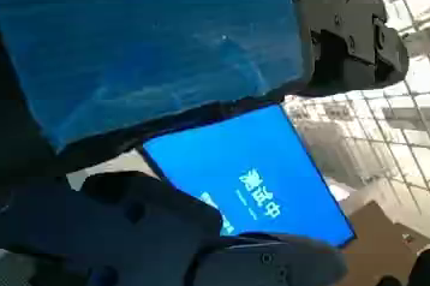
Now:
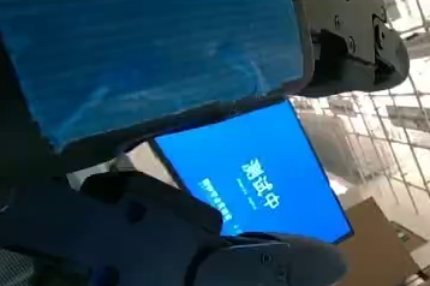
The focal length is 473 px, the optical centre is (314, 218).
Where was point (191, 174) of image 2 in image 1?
[189, 188]
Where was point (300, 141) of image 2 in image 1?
[297, 148]
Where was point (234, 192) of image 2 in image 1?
[234, 204]
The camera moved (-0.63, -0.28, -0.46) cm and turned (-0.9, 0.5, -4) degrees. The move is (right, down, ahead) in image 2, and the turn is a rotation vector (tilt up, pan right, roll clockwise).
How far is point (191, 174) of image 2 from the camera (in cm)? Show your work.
Same point in image 1: (189, 188)
Lens distortion: small
Corrected for the turn = (189, 188) rotated by (0.9, -0.5, 4) degrees = (187, 172)
Parallax in x = 187 - 191 = -4 px, too small to triangulate
Depth: about 115.2 cm
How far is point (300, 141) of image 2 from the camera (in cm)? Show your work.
Same point in image 1: (297, 148)
Lens distortion: small
Corrected for the turn = (297, 148) rotated by (0.9, -0.5, 4) degrees = (298, 139)
Parallax in x = 298 - 300 = -2 px, too small to triangulate
Depth: about 126.6 cm
